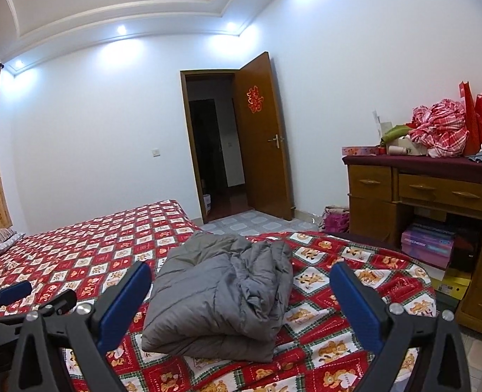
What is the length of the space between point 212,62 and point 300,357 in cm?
295.6

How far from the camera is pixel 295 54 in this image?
164.2 cm

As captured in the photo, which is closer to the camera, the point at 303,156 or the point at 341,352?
the point at 341,352

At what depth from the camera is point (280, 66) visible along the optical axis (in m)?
1.874

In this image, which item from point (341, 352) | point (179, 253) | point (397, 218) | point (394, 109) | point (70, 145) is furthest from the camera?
point (70, 145)

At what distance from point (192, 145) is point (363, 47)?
2025 millimetres

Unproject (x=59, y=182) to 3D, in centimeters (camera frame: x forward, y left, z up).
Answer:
(172.4, 197.8, 16.7)

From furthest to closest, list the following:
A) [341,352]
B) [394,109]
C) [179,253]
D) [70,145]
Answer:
[70,145] > [394,109] > [179,253] > [341,352]

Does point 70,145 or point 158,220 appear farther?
point 70,145

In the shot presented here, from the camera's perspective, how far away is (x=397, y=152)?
74.7cm

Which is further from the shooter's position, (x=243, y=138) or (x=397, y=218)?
(x=243, y=138)

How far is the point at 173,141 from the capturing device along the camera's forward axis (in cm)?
232.3

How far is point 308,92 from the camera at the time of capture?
5.436 feet

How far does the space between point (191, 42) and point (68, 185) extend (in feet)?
7.511

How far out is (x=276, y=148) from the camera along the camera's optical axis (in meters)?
2.210

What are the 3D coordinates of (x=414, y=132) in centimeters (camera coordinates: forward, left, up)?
(71.5, -79.7, 30.0)

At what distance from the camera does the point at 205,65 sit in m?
2.358

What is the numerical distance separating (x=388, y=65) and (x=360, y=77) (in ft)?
0.816

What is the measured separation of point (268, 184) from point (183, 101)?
141.4 cm

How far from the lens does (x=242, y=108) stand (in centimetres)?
259.9

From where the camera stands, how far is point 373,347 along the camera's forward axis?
0.059 metres

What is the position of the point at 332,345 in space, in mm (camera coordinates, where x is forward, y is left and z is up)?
(215, -123, -195)

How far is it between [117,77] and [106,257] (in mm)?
2210
